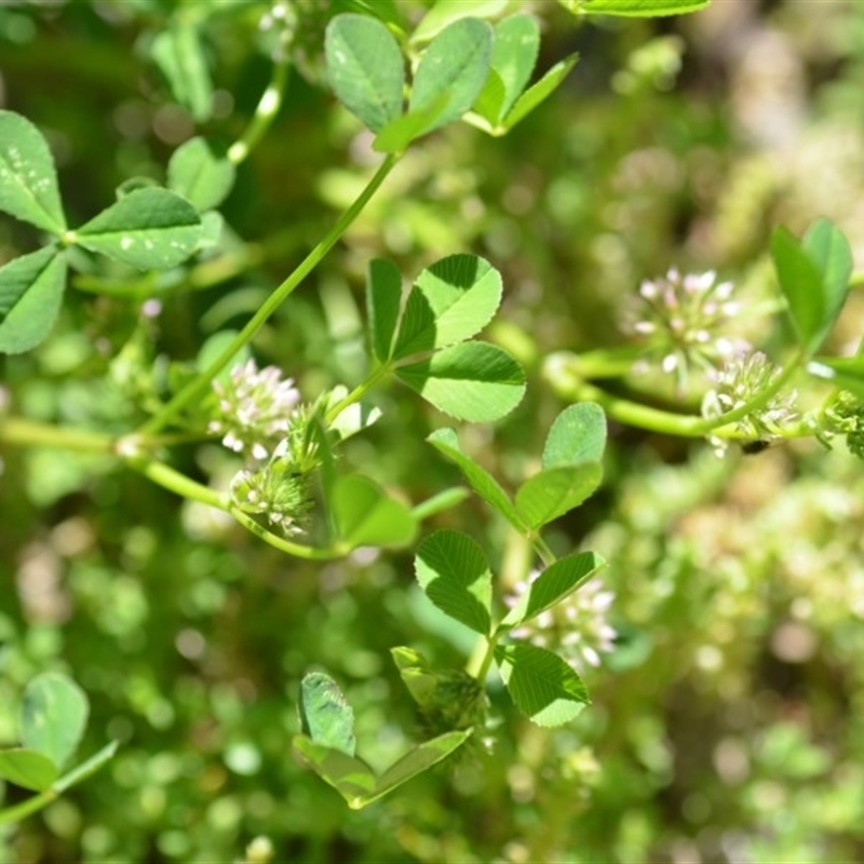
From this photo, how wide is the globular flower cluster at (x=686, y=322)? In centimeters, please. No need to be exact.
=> ~1 cm.
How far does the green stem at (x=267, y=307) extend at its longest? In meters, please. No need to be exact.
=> ~0.03 m.
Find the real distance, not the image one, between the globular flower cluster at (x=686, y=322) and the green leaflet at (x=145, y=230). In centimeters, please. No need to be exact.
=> ~6 cm.
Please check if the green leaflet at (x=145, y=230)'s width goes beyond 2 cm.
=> Nope.
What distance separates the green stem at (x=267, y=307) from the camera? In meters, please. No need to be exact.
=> ~0.17 m.
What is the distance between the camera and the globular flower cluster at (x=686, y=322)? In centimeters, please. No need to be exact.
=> ~20 cm.
